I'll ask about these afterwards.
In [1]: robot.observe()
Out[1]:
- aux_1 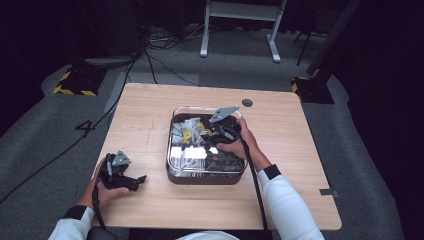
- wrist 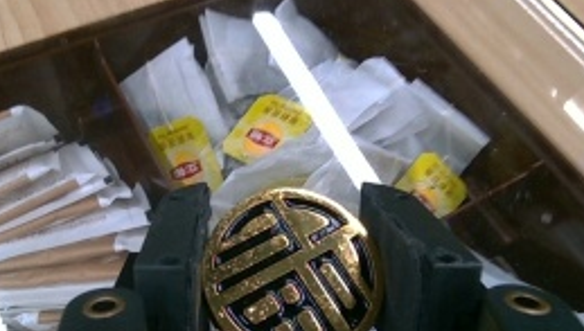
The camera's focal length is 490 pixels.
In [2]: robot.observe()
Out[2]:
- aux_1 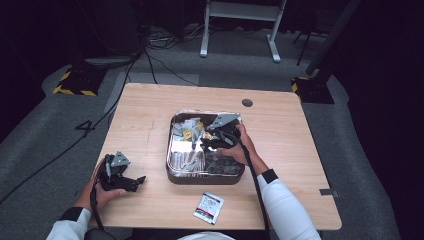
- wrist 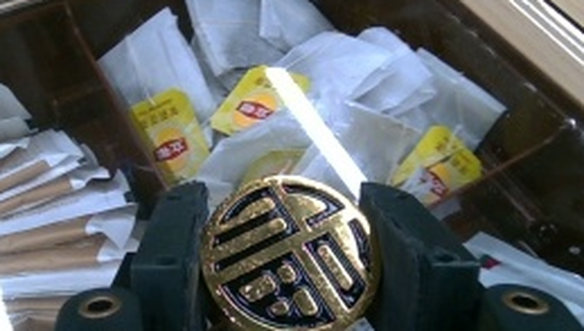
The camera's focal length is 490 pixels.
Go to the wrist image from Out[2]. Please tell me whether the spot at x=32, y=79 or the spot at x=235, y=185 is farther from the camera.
the spot at x=32, y=79
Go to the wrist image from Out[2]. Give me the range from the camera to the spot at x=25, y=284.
about 120 millimetres
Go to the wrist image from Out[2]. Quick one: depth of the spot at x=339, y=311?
about 82 millimetres
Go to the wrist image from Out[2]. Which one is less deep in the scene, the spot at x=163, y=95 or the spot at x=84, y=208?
the spot at x=84, y=208
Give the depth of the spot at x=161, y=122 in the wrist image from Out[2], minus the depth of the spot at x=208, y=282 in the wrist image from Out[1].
86 millimetres
